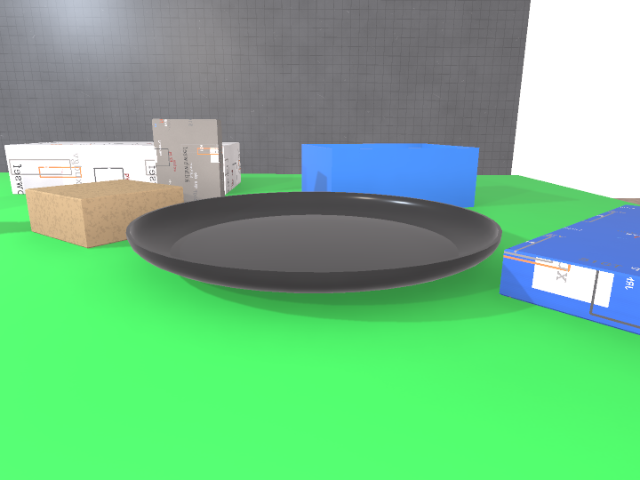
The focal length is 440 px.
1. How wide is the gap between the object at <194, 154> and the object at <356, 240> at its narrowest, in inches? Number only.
0.6
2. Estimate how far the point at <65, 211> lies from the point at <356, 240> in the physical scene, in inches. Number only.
7.3
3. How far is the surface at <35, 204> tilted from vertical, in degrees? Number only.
0
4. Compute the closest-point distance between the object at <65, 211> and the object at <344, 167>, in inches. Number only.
4.9
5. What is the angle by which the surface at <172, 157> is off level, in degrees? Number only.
90
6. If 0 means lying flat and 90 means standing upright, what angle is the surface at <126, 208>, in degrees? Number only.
90
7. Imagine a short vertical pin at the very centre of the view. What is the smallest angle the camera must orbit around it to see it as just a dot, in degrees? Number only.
76
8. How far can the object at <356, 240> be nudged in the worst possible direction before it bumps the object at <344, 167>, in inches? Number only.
0.3
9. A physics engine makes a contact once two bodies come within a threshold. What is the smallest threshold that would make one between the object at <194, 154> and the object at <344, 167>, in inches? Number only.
3.5
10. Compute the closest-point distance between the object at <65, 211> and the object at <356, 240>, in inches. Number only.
0.4
